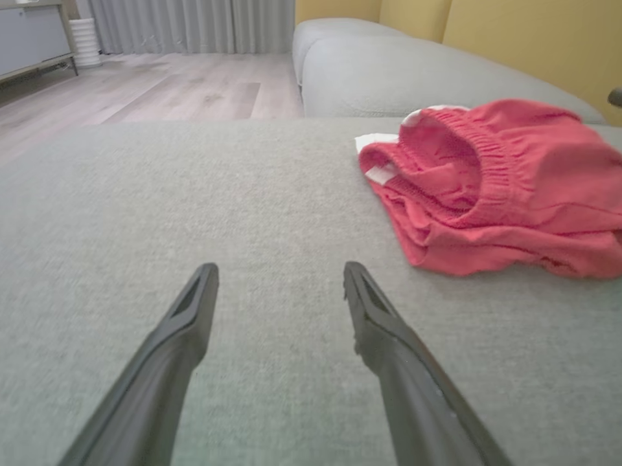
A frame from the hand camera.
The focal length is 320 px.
far object point (x=253, y=451) vs the garment near (x=513, y=188) ... the garment near (x=513, y=188)
point (x=324, y=20) camera distance ... 85 in
range to point (x=224, y=104) ... 69 in
point (x=28, y=142) depth ... 49 in
point (x=288, y=318) depth ... 6 in
depth reading for point (x=105, y=96) ... 73 in
